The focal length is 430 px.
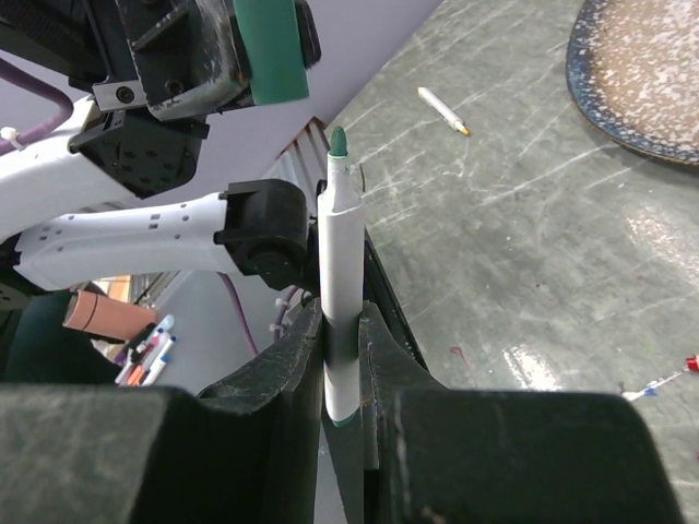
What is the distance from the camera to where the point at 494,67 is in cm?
44.7

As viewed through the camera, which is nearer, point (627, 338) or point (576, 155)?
point (627, 338)

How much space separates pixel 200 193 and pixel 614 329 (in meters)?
0.625

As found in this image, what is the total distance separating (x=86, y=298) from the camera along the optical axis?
0.724 metres

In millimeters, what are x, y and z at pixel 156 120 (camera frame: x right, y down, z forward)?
(-118, -81, 249)

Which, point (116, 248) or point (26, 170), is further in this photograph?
point (116, 248)

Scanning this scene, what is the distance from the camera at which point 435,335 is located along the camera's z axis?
0.375 meters

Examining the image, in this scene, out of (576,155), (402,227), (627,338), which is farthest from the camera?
(402,227)

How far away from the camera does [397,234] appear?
17.81 inches

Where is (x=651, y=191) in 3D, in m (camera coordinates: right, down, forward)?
(0.206, -0.048, 0.297)

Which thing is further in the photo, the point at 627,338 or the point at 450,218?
the point at 450,218

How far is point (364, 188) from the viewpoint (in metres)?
0.521

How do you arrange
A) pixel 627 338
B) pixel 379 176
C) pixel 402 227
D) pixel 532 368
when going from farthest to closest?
pixel 379 176
pixel 402 227
pixel 532 368
pixel 627 338

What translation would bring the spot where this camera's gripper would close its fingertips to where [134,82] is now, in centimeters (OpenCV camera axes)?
(-7.8, -8.5, 1.0)

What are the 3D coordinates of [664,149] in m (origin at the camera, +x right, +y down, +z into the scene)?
(0.205, -0.074, 0.284)

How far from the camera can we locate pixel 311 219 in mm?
526

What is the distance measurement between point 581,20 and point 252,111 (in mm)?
440

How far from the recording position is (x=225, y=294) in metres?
0.654

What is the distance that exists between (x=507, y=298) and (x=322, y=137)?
40.2 centimetres

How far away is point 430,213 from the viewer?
1.413 ft

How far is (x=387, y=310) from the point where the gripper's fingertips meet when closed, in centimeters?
27.4

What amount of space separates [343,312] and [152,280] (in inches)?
33.97

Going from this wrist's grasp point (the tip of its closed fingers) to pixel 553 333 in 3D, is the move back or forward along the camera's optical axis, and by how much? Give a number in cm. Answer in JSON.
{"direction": "forward", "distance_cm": 15.7}

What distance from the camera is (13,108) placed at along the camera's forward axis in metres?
0.522

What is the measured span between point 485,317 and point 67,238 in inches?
14.44

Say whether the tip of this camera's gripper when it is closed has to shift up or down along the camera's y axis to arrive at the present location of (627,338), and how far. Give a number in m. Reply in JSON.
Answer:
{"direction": "down", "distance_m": 0.033}

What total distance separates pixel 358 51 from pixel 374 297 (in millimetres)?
373
